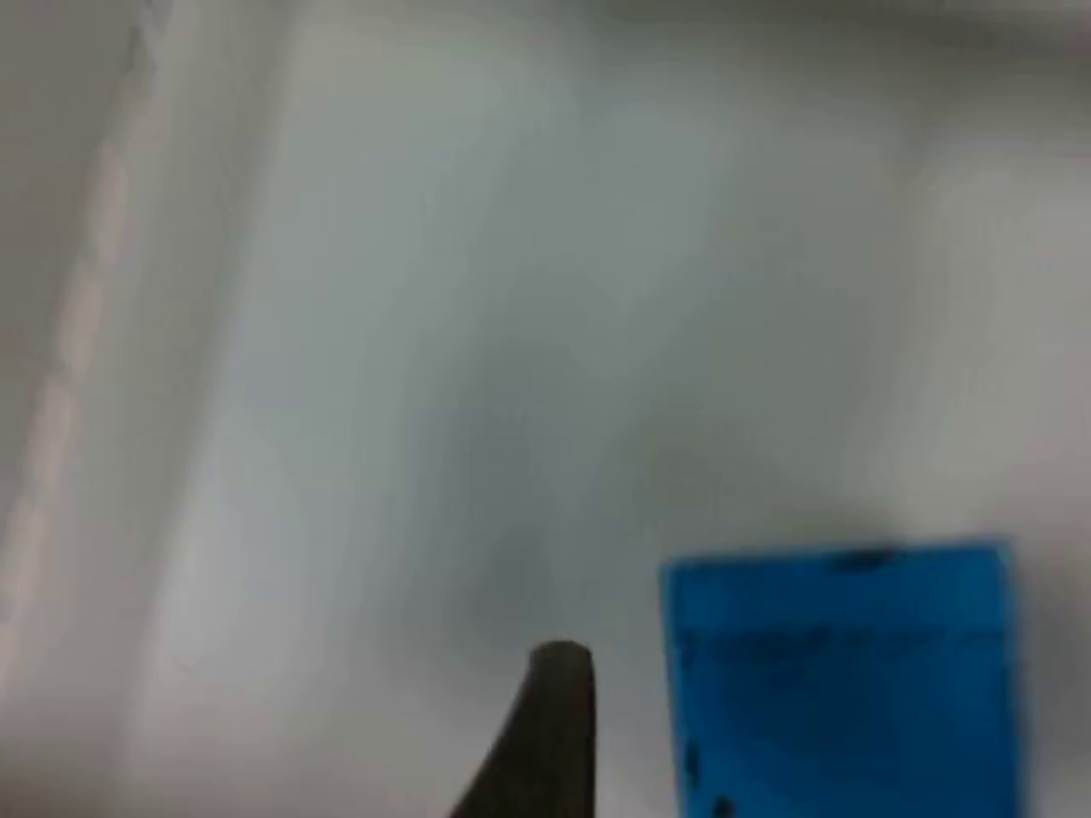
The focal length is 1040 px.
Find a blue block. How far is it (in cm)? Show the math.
Pixel: (841, 673)
Endpoints: (672, 696), (1017, 679)
Span in the image = sqrt((1017 - 672)^2 + (696 - 679)^2) = 345 px
Physical span ≈ 5.4 cm
Depth = focal length * physical span / span in the image = 1040 * 5.4 / 345 = 16.3 cm
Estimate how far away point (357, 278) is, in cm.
24.0
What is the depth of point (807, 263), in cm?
22.8
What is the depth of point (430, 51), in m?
0.244
